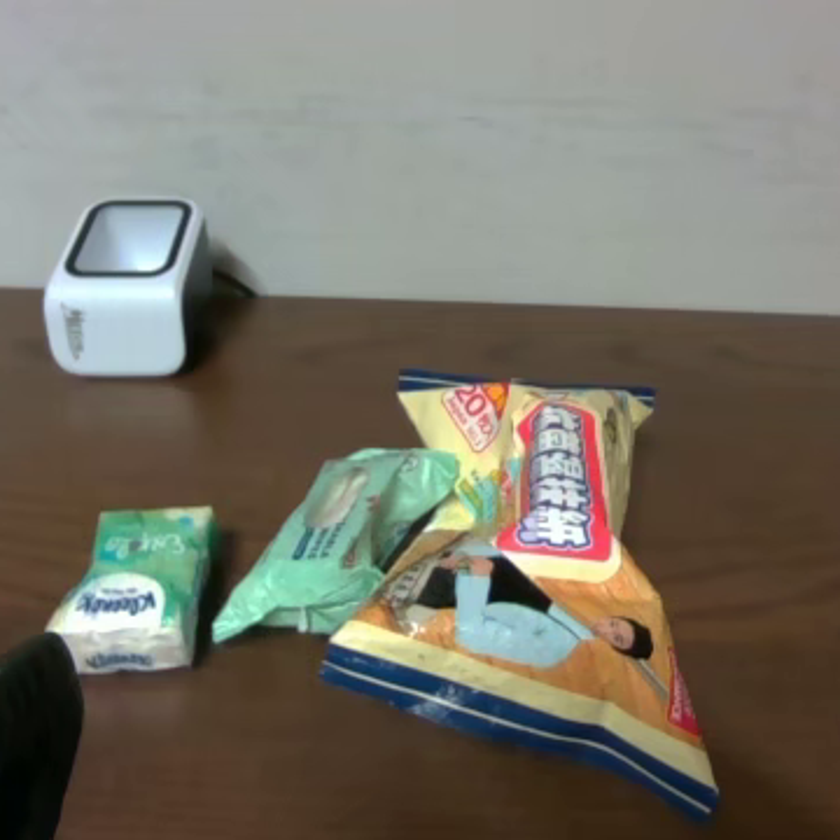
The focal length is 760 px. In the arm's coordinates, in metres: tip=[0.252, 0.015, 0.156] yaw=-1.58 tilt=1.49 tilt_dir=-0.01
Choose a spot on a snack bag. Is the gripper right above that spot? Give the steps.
Snack bag: pixel (509, 638)
Where the gripper would land: below the image
Offset right in the image ≈ 0.023 m
Offset up in the image ≈ 0.129 m
Image right, in the arm's axes = (cos(yaw), sin(yaw)) = (cos(-1.58), sin(-1.58)) = (-0.009, -1.000)
Image up, in the arm's axes = (-sin(yaw), cos(yaw)) = (1.000, -0.009)
Move = offset right × image right + offset up × image up = 0.023 × (-0.009, -1.000) + 0.129 × (1.000, -0.009) = (0.129, -0.024) m
Target = tip + move = (0.252, 0.015) + (0.129, -0.024) = (0.381, -0.009) m
Distance to move = √(0.129² + (-0.024)²) = 0.131 m
Lined up (within 0.02 m)? 0.131 ≥ 0.02, so no
